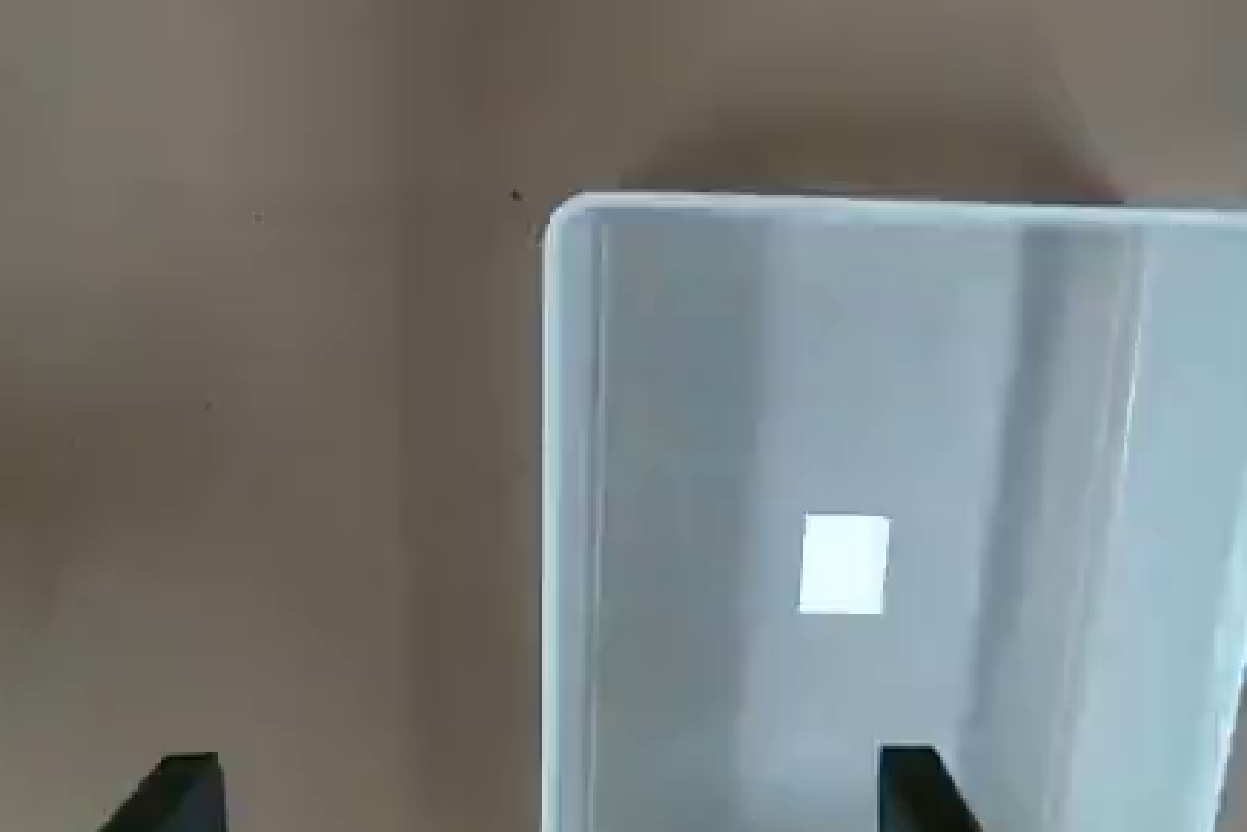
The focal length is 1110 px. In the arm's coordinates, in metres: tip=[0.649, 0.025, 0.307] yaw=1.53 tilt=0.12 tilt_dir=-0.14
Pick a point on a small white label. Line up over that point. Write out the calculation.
Small white label: pixel (844, 546)
Going straight down, the gripper lands at: (612, 332)
Error right in the image: about 0.096 m
Error up in the image: about -0.093 m
Image right, in the arm's axes = (cos(yaw), sin(yaw)) = (cos(1.53), sin(1.53)) = (0.041, 0.999)
Image up, in the arm's axes = (-sin(yaw), cos(yaw)) = (-0.999, 0.041)
Move = error right * image right + error up * image up = 0.096 * (0.041, 0.999) + (-0.093) * (-0.999, 0.041) = (0.097, 0.092) m
Goal = tip + move = (0.649, 0.025) + (0.097, 0.092) = (0.746, 0.117) m
Distance to move = sqrt(0.097^2 + 0.092^2) = 0.134 m
Already lined up (within 0.02 m)? 0.134 >= 0.02, so no
